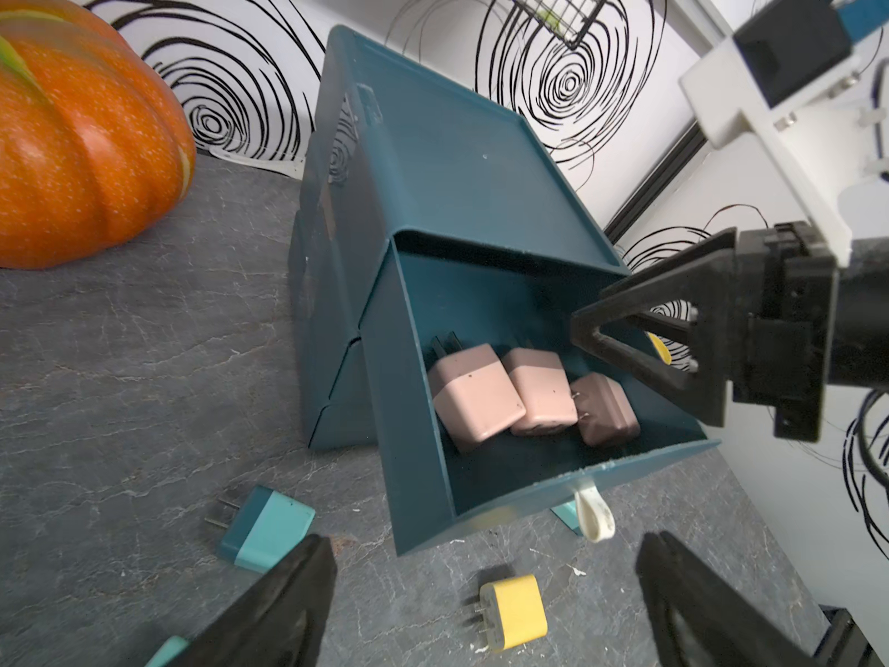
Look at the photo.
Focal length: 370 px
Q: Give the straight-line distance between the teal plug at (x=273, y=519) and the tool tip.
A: About 21.8 centimetres from the teal plug at (x=273, y=519).
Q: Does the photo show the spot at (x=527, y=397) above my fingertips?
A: Yes.
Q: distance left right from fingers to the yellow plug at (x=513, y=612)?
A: Should be 2.2 centimetres right.
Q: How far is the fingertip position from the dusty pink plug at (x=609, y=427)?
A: roughly 15.4 centimetres
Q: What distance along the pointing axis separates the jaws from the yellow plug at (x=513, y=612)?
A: Still 10.6 centimetres.
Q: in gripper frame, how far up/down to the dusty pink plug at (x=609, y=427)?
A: Go 6.1 centimetres down.
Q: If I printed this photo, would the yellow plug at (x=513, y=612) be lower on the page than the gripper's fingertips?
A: Yes.
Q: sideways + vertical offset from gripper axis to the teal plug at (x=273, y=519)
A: Move the gripper 14.1 centimetres left and 12.5 centimetres down.
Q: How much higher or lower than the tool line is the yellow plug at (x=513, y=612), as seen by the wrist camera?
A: Around 22.2 centimetres down, I think.
